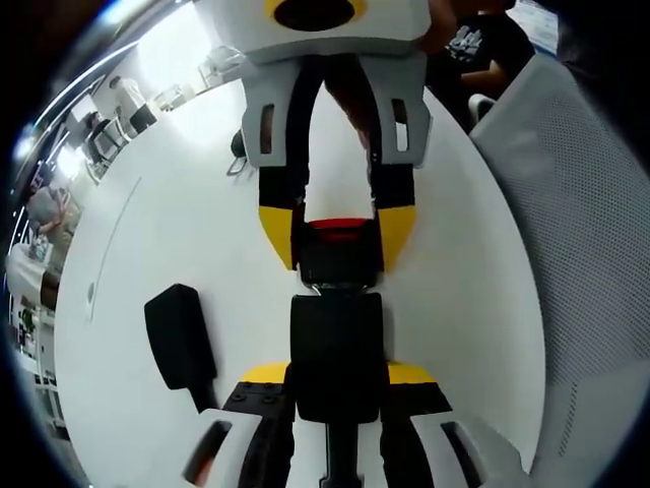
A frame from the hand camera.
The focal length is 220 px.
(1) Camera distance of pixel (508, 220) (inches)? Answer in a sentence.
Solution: Along the camera's viewing axis, pixel (508, 220) is 5.9 inches out.
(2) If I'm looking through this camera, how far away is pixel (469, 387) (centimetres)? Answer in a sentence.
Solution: The distance between the lens and pixel (469, 387) is 10.4 centimetres.
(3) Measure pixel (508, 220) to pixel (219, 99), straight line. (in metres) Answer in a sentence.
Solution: The distance from pixel (508, 220) to pixel (219, 99) is 0.590 metres.
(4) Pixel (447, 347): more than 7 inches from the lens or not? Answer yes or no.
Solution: no
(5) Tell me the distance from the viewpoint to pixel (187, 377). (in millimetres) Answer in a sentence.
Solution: In camera coordinates, pixel (187, 377) has a depth of 106 millimetres.
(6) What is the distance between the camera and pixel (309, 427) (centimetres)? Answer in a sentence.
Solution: The range from the camera to pixel (309, 427) is 10.7 centimetres.
